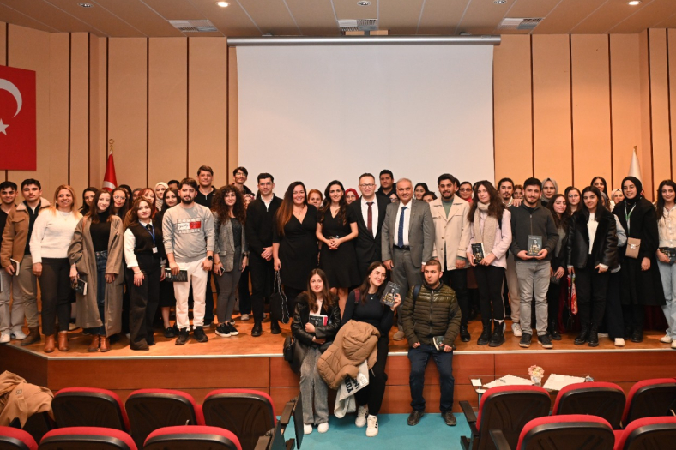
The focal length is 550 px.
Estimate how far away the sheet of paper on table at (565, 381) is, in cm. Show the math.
Endpoints: (545, 381), (584, 381)
Physical size: about 30.5 cm
Size in pixels = 584 - 545 = 39 px
Depth = focal length * physical size / size in pixels = 550 * 30.5 / 39 = 430.1 cm
